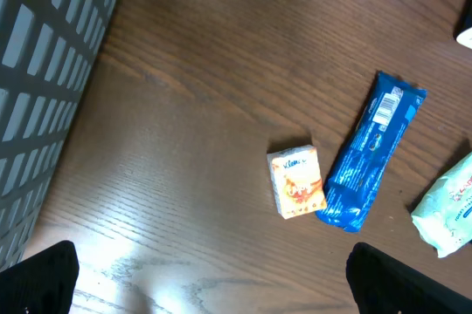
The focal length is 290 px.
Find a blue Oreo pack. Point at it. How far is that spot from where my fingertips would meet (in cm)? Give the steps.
Where the fingertips would meet: pixel (207, 258), depth: about 9.5 cm
Blue Oreo pack: pixel (396, 99), depth: about 31.9 cm
Forward = object depth - fingertip depth = 31.9 - 9.5 = 22.4 cm
Right of the fingertips: about 21.1 cm
Down from the fingertips: about -10.0 cm
Straight-line distance = sqrt(forward^2 + right^2 + down^2) = sqrt(22.4^2 + 21.1^2 + (-10.0)^2) = 32.4 cm
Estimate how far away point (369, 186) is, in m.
0.327
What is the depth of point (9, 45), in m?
0.115
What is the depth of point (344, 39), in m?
0.336
